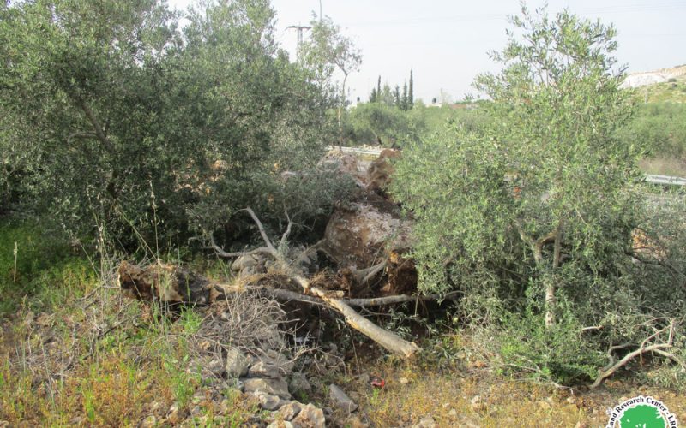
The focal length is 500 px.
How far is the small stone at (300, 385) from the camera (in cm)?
443.4
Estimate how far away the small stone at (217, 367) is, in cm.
403.5
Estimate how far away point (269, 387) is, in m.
3.96
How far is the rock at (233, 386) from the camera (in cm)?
382.8
